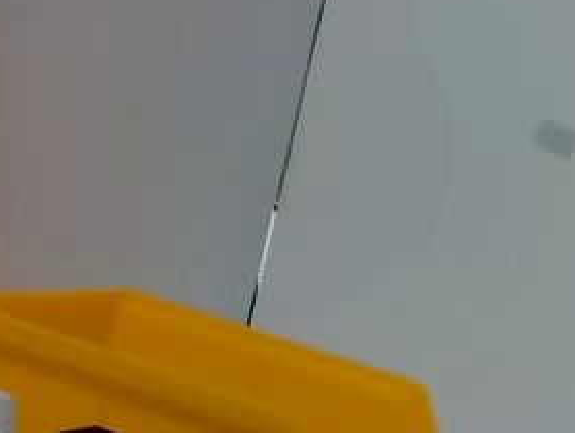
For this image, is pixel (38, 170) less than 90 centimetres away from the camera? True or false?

True

